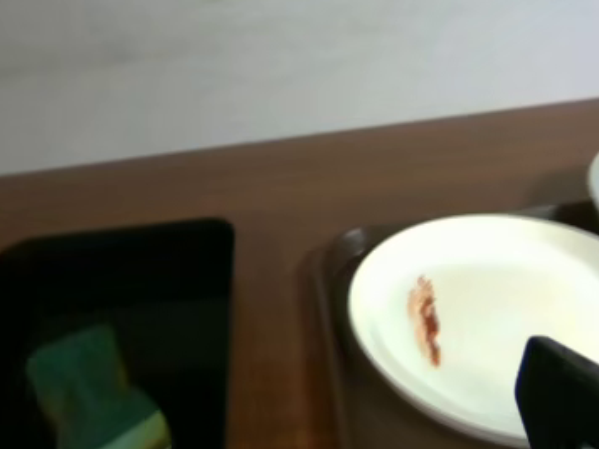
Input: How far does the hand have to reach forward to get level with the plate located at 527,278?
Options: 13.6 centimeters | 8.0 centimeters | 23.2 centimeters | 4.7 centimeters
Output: 23.2 centimeters
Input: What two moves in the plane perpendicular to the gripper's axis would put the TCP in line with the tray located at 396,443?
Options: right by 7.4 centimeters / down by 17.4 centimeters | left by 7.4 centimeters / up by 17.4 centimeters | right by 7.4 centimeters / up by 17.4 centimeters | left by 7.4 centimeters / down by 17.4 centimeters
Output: right by 7.4 centimeters / down by 17.4 centimeters
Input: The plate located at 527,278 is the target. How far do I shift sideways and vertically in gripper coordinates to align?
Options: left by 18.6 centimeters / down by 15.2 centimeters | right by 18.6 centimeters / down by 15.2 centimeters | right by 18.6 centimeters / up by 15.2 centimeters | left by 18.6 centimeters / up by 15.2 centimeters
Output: right by 18.6 centimeters / down by 15.2 centimeters
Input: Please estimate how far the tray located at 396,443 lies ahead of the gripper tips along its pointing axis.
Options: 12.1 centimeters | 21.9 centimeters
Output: 12.1 centimeters
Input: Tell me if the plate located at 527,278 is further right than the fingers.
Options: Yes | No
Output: Yes
